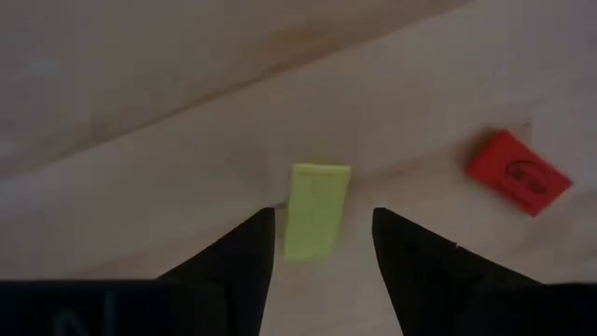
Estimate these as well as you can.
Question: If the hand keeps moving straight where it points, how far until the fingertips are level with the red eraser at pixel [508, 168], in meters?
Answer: 0.019

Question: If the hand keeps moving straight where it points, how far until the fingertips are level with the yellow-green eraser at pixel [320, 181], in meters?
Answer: 0.013

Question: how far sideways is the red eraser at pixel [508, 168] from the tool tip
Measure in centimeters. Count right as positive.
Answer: 7.5

